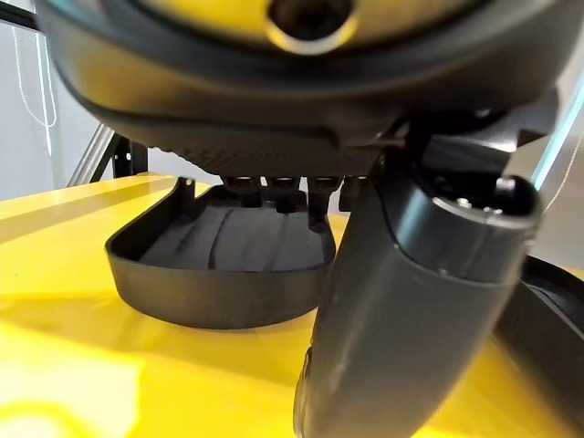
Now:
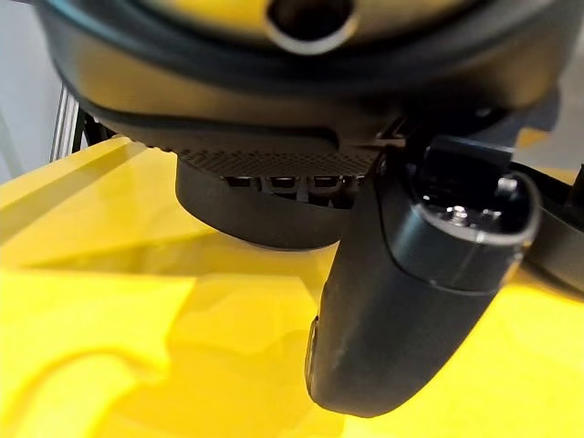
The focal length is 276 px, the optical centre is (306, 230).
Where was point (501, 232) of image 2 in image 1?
on the gripper
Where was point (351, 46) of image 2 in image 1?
on the gripper
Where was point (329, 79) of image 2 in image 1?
on the gripper
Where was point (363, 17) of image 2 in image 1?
on the gripper
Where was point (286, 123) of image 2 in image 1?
on the gripper
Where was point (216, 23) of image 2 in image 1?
on the gripper
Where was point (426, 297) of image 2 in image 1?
on the gripper
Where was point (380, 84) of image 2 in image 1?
on the gripper
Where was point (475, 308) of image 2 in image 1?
on the gripper
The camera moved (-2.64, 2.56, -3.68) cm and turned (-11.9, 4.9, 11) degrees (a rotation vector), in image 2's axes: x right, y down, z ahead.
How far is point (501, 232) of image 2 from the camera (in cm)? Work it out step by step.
In image 1: it moves with the camera, so can't triangulate
Depth by eye ≈ 5.2 cm
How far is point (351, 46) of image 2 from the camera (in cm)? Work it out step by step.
In image 1: it moves with the camera, so can't triangulate
Depth by eye ≈ 4.3 cm
